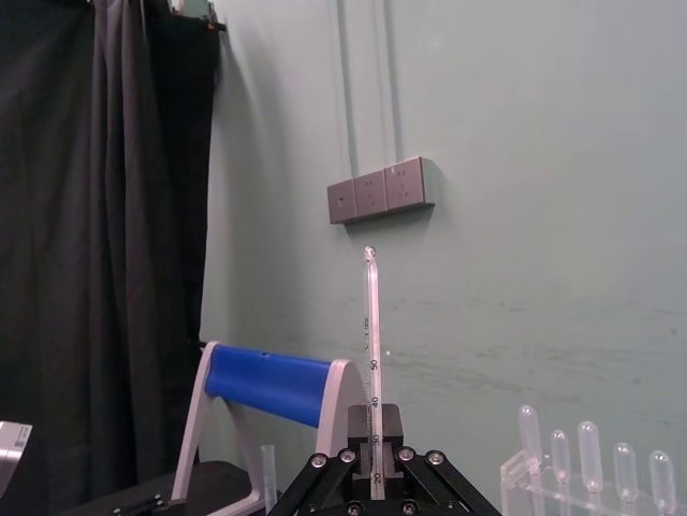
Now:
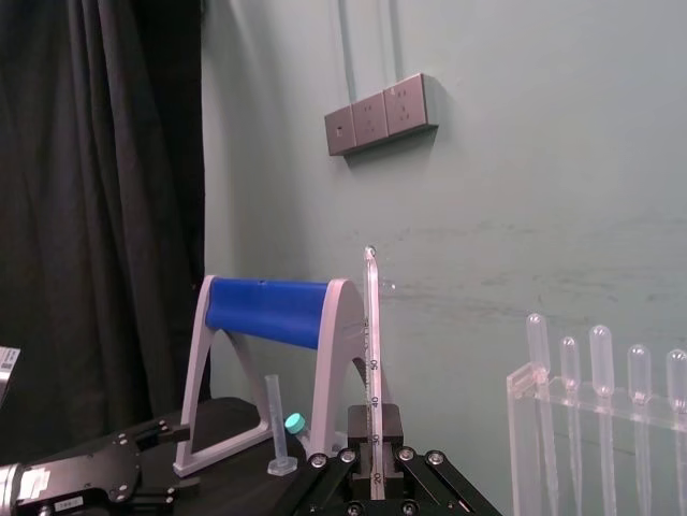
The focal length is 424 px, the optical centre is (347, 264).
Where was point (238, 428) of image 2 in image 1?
[230, 497]
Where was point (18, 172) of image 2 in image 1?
[27, 225]
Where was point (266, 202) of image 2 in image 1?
[266, 262]
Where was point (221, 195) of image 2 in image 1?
[221, 251]
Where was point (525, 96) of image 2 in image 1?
[515, 184]
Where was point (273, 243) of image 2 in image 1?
[270, 302]
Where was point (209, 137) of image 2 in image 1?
[214, 195]
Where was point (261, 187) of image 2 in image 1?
[261, 247]
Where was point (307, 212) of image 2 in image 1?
[306, 274]
